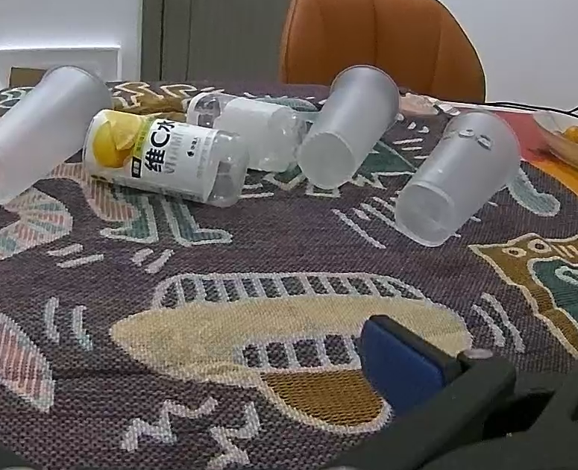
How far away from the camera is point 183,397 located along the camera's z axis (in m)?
0.268

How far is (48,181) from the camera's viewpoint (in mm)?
437

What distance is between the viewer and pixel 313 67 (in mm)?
989

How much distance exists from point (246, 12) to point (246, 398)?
5.903 ft

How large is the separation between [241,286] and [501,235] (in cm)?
24.8

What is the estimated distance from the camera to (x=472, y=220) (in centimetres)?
48.5

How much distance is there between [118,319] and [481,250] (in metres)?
0.291

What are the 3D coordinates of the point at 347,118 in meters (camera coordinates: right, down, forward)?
(0.057, -0.107, 0.511)

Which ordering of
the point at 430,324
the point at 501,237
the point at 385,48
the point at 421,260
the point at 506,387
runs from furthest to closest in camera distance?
the point at 385,48, the point at 501,237, the point at 421,260, the point at 430,324, the point at 506,387

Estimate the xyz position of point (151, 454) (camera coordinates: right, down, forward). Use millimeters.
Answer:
(-59, 101, 232)

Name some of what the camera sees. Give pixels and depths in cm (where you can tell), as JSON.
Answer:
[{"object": "clear bottle", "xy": [253, 126]}, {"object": "patterned woven cloth", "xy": [261, 286], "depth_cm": 36.1}, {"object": "yellow-label bottle", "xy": [168, 157], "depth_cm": 41.4}]

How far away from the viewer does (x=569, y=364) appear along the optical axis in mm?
328

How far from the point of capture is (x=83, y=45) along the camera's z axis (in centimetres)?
172.8

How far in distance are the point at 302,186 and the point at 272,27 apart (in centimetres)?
157.0

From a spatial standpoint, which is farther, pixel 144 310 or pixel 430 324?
pixel 430 324

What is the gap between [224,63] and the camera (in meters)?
1.919

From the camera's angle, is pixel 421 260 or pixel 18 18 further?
pixel 18 18

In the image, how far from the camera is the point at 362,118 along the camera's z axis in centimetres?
52.6
